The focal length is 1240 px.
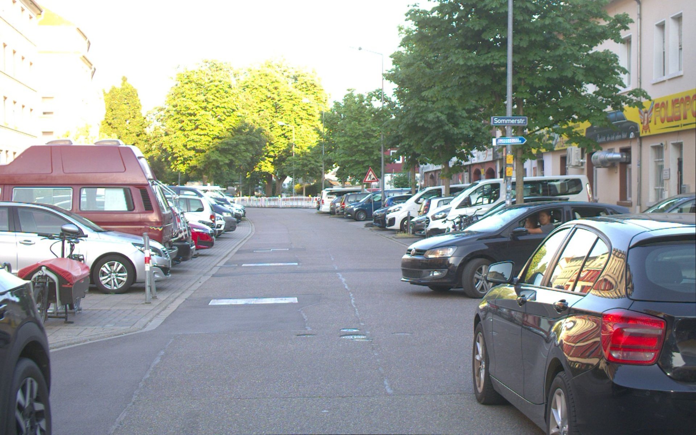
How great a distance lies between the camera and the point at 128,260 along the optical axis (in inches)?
779

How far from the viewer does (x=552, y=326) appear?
7.12 metres

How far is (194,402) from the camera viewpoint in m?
9.21

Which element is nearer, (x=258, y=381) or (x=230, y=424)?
(x=230, y=424)

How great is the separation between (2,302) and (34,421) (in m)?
0.65

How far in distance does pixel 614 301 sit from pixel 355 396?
13.0 ft

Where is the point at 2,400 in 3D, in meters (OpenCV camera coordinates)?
(-1.63, 0.88, 5.89)

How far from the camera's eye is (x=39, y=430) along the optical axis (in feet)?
21.6

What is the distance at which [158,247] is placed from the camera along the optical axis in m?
18.4

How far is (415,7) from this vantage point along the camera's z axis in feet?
102

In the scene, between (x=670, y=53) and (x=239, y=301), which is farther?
(x=670, y=53)

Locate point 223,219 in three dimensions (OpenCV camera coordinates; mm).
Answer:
(-3778, 206, 38351)

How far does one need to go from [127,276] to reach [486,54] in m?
13.0

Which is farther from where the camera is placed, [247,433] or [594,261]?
[247,433]

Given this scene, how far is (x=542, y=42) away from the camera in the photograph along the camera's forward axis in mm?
30474

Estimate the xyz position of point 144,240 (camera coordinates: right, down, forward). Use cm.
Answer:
(-322, 44, 1994)

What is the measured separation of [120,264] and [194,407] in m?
11.1

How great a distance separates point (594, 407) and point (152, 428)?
11.2ft

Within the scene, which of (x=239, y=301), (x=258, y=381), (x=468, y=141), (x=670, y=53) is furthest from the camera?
(x=468, y=141)

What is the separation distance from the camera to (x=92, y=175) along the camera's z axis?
881 inches

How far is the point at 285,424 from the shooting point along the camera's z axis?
846 centimetres

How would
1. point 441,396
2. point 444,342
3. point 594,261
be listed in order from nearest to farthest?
1. point 594,261
2. point 441,396
3. point 444,342

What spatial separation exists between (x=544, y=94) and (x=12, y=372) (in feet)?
86.7
